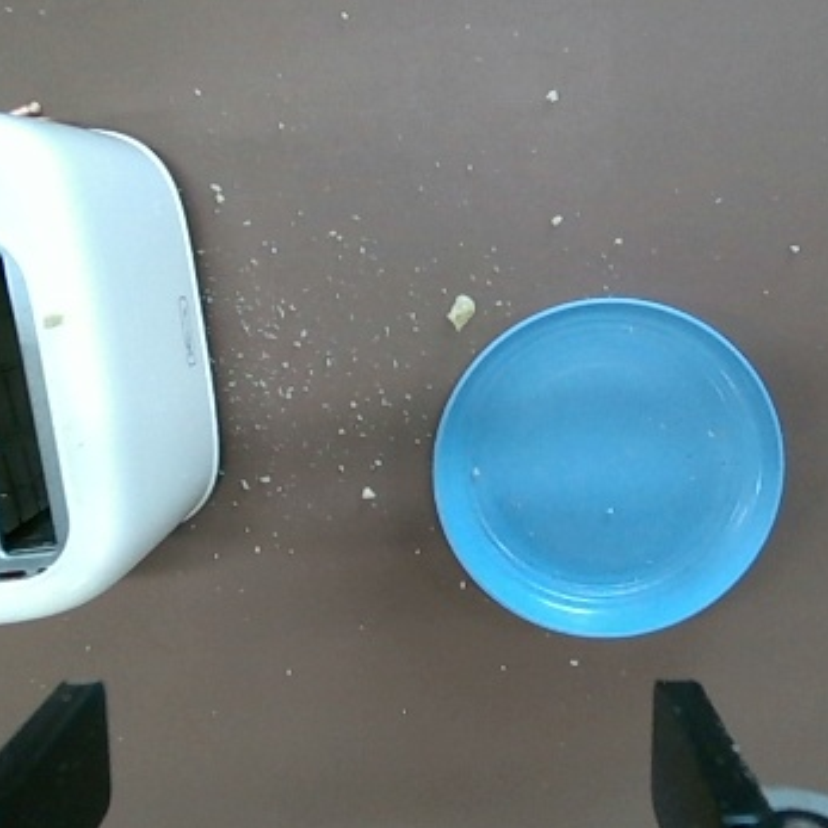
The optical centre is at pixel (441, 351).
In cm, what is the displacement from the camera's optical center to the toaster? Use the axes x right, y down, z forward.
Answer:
(-16.7, -4.8, 37.7)
